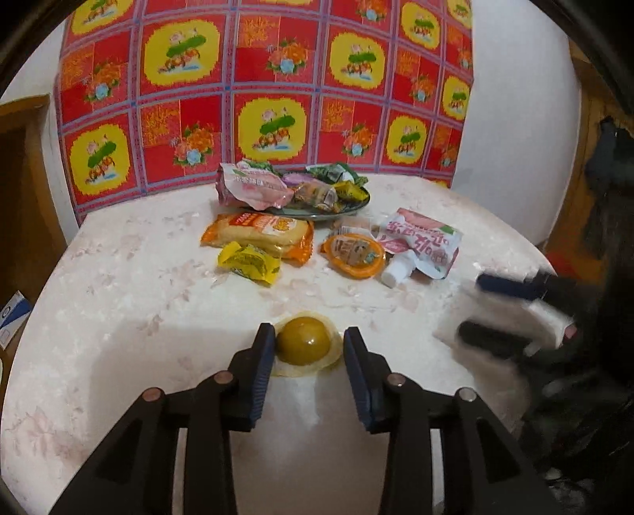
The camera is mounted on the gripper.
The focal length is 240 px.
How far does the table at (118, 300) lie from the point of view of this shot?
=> ~13.8 centimeters
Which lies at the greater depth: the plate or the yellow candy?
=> The plate
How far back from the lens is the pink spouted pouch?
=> ~17.6 centimeters
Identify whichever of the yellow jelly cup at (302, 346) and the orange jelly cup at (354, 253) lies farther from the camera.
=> The orange jelly cup
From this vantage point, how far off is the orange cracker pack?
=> ~18.2 centimeters
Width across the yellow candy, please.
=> ~2.3 centimeters
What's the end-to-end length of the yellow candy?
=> ~4.5 centimeters
